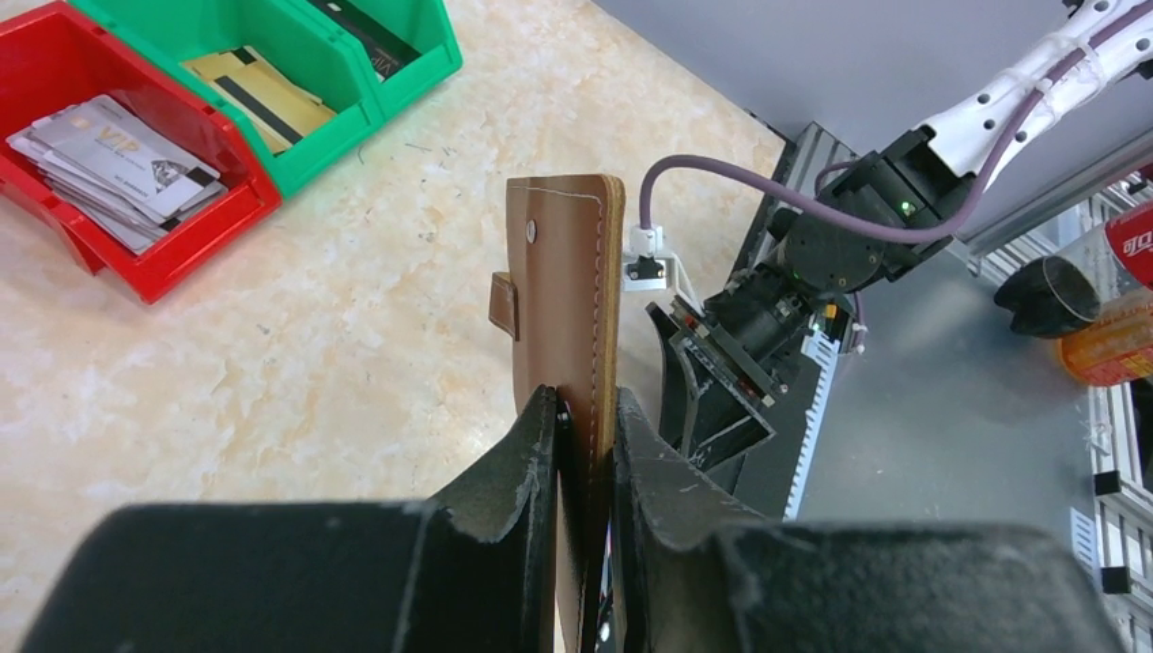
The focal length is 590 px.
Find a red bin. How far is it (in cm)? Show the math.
Position in the image: (65, 61)
Endpoints: (42, 221), (170, 80)
Span in the image = √((170 - 42)² + (221 - 80)²) = 190 px
Actual span ≈ 12.4 cm
Depth = focal length · actual span / span in the image = 590 · 12.4 / 190 = 38.5 cm
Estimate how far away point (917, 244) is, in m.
0.387
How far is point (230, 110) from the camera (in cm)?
40.8
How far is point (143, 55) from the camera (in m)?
0.402
